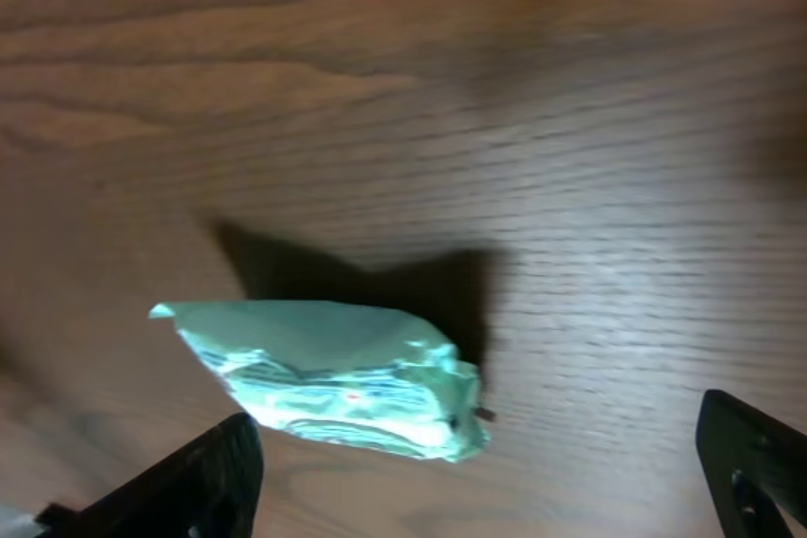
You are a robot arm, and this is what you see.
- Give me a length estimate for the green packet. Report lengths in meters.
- 0.105 metres.
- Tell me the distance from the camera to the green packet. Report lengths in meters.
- 0.150 metres.
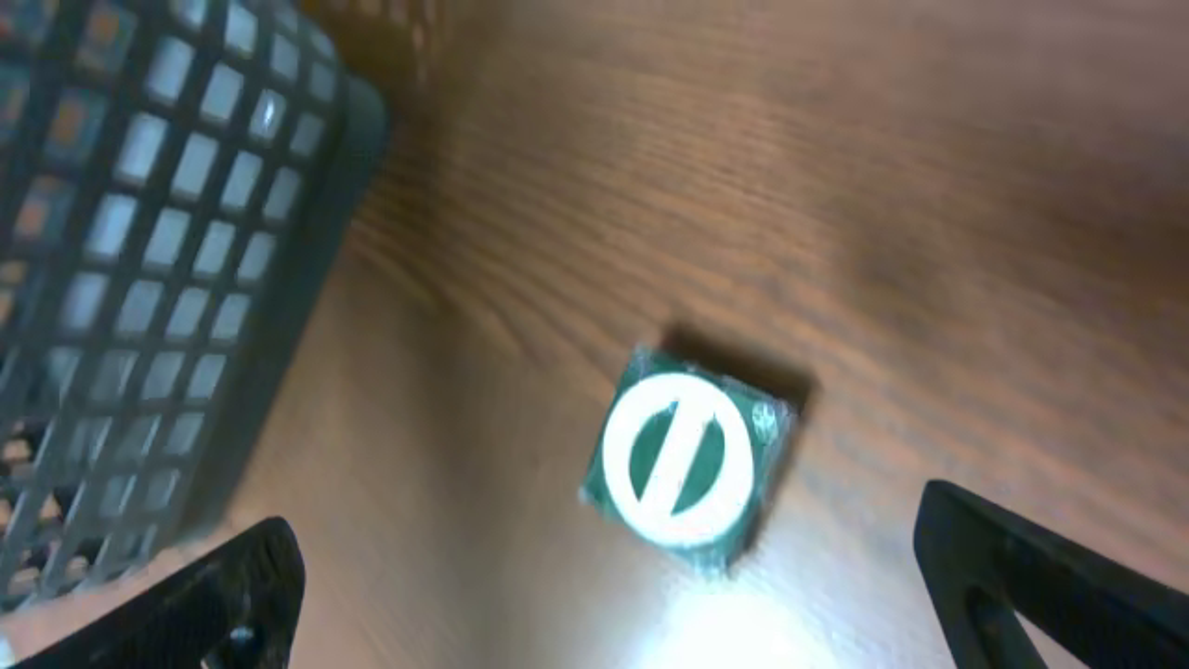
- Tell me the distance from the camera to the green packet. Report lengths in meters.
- 0.215 metres.
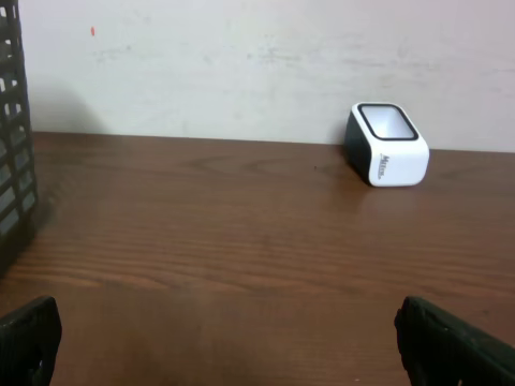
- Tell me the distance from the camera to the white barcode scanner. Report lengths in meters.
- 0.472 metres.
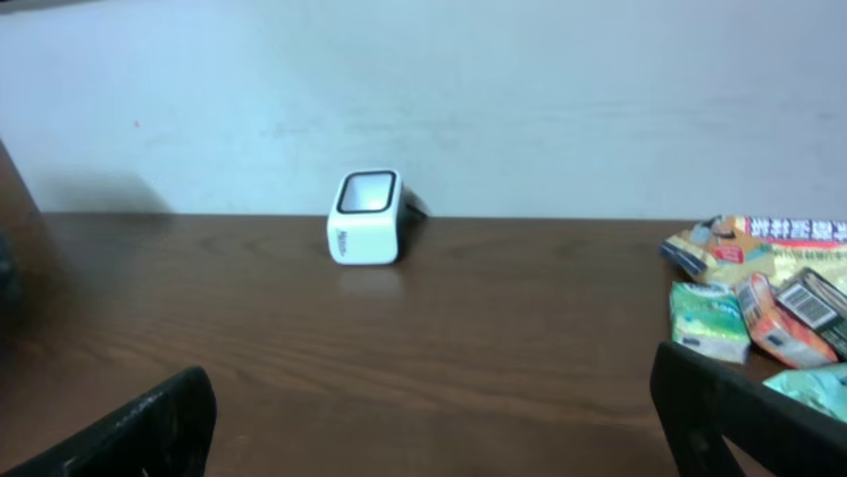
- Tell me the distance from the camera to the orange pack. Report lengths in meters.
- 0.325 metres.
